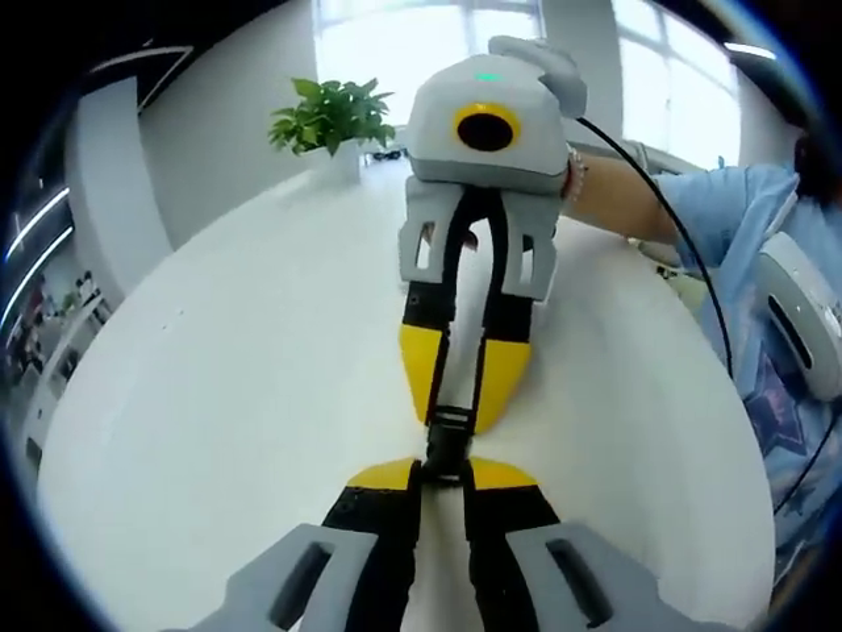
Q: What's the minimum gripper opening that fits around the small black plastic buckle? [centimetres] A rough figure will do.
A: ~2 centimetres.
